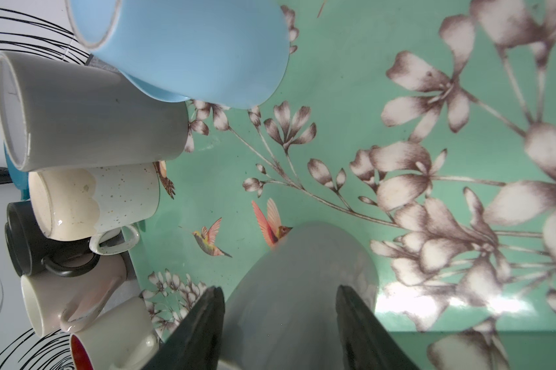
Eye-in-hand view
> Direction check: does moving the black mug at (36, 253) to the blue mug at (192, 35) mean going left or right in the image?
right
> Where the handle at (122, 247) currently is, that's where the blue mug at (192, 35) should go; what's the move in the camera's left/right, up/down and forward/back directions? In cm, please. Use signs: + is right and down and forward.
(-16.4, 15.0, 18.3)
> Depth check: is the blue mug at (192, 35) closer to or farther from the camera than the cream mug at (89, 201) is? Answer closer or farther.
closer
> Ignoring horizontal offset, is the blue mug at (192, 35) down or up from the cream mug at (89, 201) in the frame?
up
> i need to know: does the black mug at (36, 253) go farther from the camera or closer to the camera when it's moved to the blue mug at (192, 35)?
closer
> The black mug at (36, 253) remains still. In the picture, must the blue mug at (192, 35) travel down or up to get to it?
down
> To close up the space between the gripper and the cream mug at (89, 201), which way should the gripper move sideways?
left
